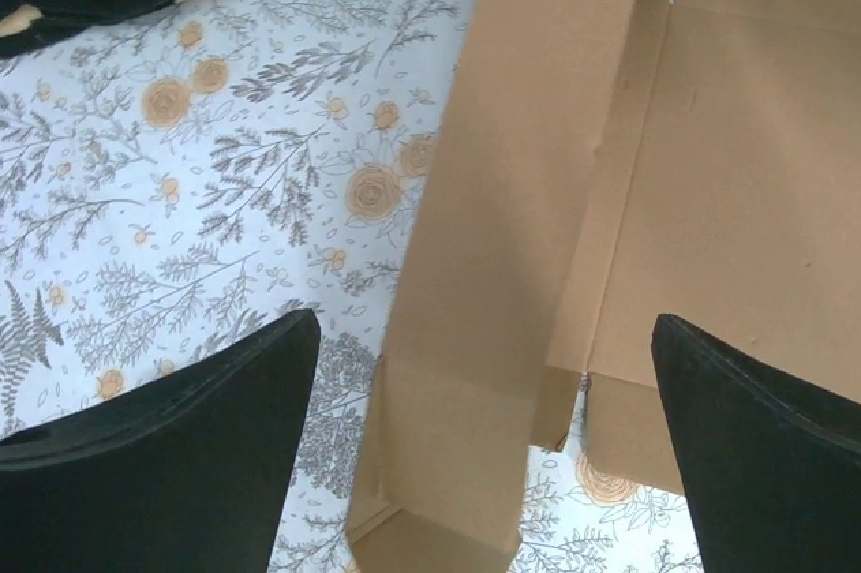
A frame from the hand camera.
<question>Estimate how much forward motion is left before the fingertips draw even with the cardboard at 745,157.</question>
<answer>20.4 cm.</answer>
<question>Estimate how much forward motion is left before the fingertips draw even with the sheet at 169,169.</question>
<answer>24.0 cm.</answer>
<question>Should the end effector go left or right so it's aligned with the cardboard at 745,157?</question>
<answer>The answer is right.</answer>
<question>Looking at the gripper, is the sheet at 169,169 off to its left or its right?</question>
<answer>The sheet at 169,169? left.</answer>
